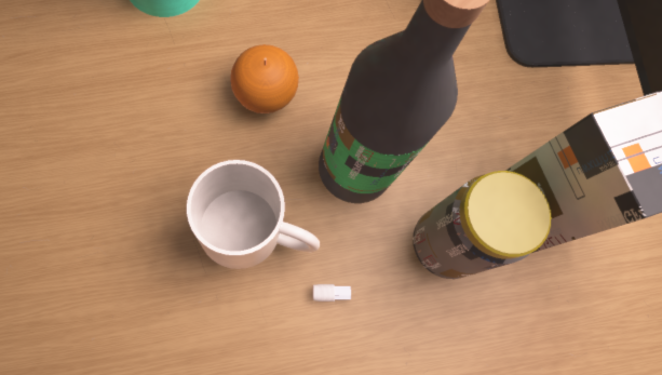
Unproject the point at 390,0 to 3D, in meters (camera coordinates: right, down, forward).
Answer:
(0.066, -0.209, 0.612)

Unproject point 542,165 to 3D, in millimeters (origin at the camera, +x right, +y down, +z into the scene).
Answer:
(168, -18, 452)

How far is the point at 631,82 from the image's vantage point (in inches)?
24.52

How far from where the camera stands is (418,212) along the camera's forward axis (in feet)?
1.810

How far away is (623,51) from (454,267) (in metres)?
0.336

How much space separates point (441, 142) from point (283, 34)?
0.203m

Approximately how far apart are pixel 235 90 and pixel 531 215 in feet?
0.926

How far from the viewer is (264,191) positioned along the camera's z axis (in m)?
0.504

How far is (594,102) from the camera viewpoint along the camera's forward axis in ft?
2.003

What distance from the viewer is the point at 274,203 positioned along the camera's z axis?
1.624ft

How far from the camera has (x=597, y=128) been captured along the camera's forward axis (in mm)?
380

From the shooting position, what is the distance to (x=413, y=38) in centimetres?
30.5

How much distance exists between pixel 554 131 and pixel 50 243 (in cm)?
51.8

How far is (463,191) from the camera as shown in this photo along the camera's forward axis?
43.3 centimetres
